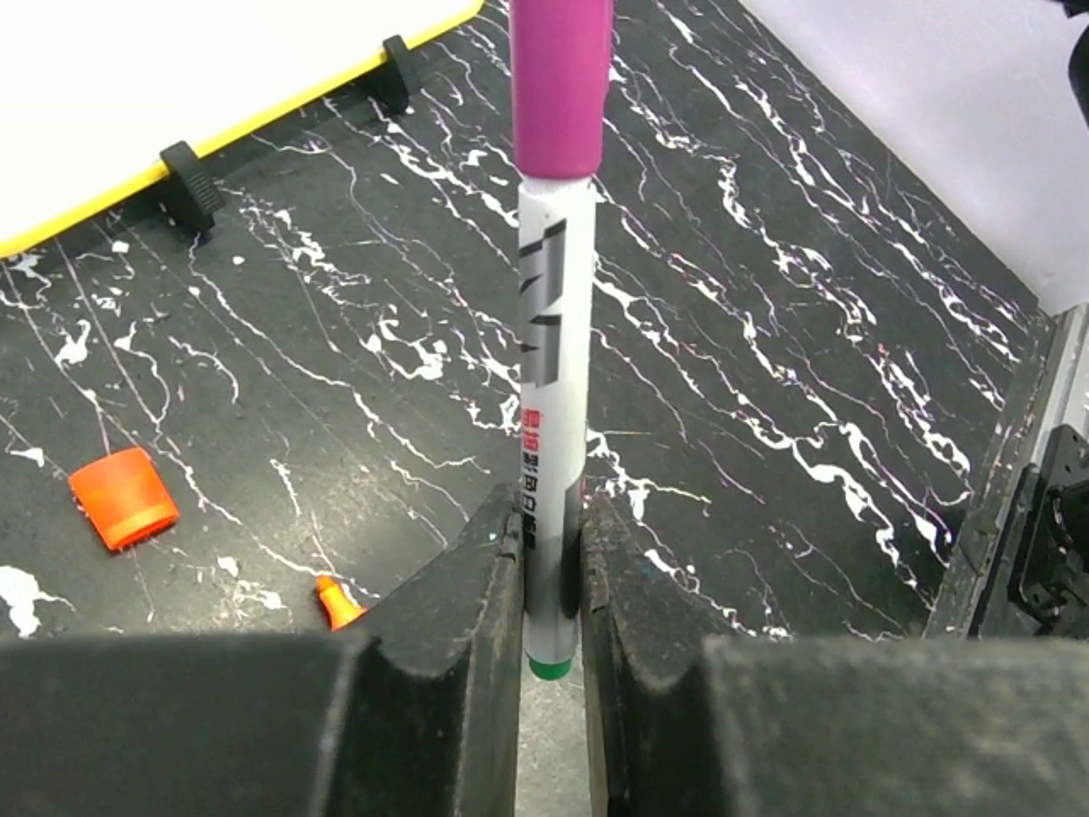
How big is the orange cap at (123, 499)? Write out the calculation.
Physical span: about 3.4 cm
Edge pixels: (102, 459), (145, 538)
Span in the image = sqrt((145 - 102)^2 + (538 - 459)^2) = 90 px
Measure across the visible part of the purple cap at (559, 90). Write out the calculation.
Physical span: about 1.0 cm
Edge pixels: (513, 90), (608, 90)
Span in the image = 608 - 513 = 95 px
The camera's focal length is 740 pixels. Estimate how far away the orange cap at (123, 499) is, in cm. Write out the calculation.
Distance from the camera = focal length * physical span / span in the image = 740 * 3.4 / 90 = 28.0 cm
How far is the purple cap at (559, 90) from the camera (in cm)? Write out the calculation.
Distance from the camera = focal length * physical span / span in the image = 740 * 1.0 / 95 = 7.8 cm
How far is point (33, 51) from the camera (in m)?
0.271
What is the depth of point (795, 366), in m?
0.494
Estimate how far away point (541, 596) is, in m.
0.123
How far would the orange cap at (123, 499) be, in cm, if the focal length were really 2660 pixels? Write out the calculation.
Distance from the camera = focal length * physical span / span in the image = 2660 * 3.4 / 90 = 100.5 cm
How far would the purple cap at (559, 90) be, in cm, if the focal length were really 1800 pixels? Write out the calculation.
Distance from the camera = focal length * physical span / span in the image = 1800 * 1.0 / 95 = 18.9 cm
